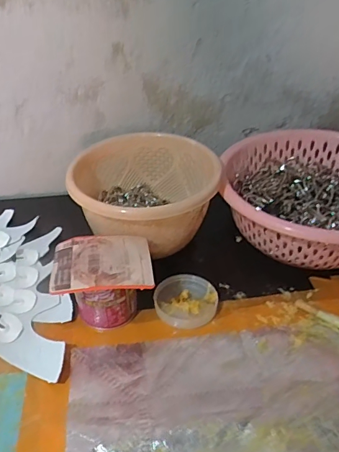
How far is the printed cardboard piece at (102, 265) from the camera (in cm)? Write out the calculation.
Edges: (52, 266), (151, 261)
Physical size: about 9.8 cm
Apparent size = sqrt((151 - 52)^2 + (266 - 261)^2) = 99 px
Focal length: about 420 px
Distance from the camera = focal length * physical size / apparent size = 420 * 9.8 / 99 = 41.6 cm
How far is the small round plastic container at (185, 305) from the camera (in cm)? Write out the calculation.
Edges: (153, 301), (218, 301)
Physical size: about 6.9 cm
Apparent size = 218 - 153 = 65 px
Distance from the camera = focal length * physical size / apparent size = 420 * 6.9 / 65 = 44.6 cm
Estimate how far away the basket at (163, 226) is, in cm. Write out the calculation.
Edges: (65, 185), (220, 185)
Physical size: about 18.7 cm
Apparent size = 220 - 65 = 155 px
Distance from the camera = focal length * physical size / apparent size = 420 * 18.7 / 155 = 50.7 cm
